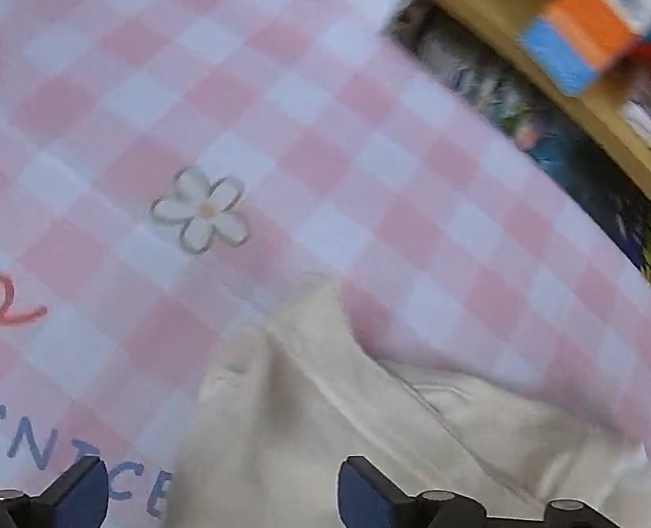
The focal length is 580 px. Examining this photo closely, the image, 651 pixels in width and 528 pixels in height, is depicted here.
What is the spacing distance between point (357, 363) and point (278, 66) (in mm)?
152

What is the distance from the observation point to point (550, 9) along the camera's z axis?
26.4 cm

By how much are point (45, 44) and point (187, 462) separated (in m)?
0.203

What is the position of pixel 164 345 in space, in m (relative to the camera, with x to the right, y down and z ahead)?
(-0.060, 0.030, 0.212)

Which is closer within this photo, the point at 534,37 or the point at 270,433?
the point at 270,433

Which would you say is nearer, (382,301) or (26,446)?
(26,446)

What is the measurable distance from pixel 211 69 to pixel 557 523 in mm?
249

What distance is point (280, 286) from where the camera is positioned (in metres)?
0.238

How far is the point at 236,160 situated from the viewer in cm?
25.3

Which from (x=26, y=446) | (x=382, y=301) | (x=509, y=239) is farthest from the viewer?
(x=509, y=239)

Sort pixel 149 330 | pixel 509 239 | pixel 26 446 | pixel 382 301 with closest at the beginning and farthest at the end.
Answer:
pixel 26 446
pixel 149 330
pixel 382 301
pixel 509 239

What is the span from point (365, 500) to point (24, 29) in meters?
0.262

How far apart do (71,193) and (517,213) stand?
220mm

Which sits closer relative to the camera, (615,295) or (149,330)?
(149,330)

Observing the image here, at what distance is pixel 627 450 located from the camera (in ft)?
0.898

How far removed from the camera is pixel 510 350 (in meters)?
0.267

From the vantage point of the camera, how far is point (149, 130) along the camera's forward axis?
0.245 meters

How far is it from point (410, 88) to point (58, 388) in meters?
0.231

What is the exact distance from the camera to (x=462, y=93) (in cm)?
36.2

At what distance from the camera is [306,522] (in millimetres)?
205

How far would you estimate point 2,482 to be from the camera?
0.172 meters

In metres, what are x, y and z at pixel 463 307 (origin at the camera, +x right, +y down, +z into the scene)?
(0.064, 0.019, 0.266)

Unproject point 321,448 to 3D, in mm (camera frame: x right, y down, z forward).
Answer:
(0, 71, 218)
